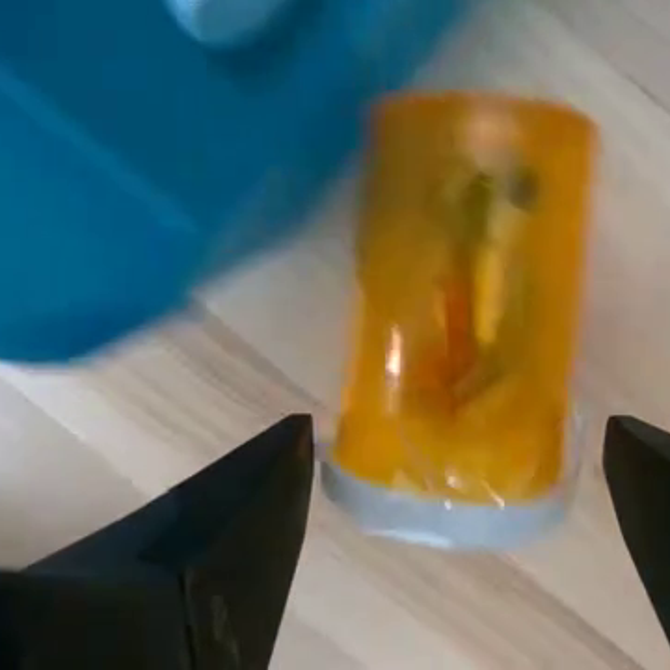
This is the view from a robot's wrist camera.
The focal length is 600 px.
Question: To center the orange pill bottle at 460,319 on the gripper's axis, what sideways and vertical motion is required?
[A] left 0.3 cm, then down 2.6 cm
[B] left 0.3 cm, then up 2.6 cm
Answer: B

